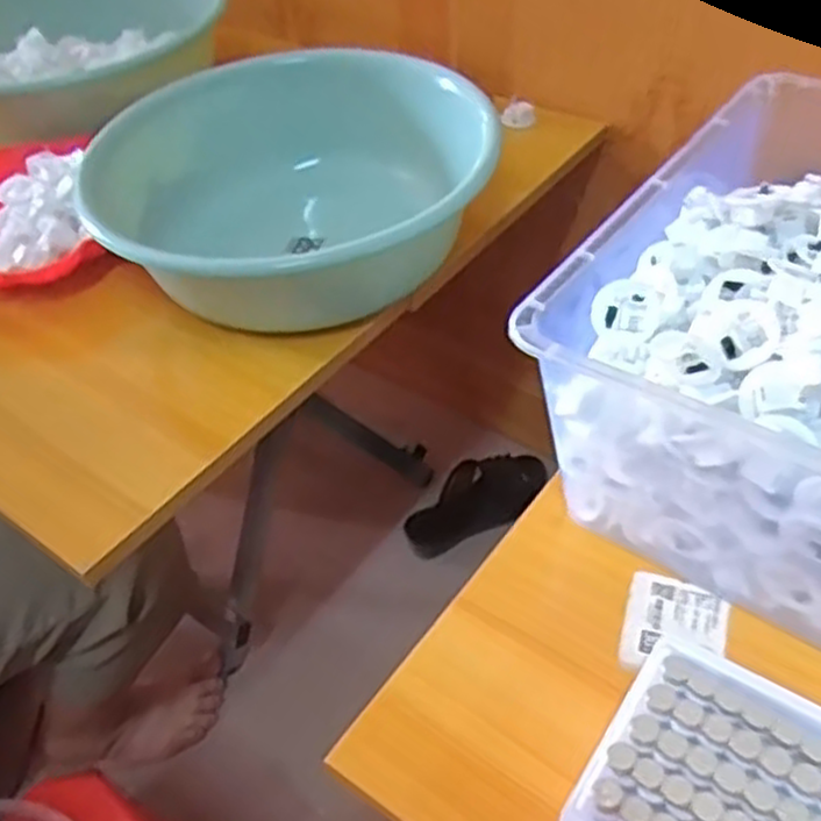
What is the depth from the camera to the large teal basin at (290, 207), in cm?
66.8
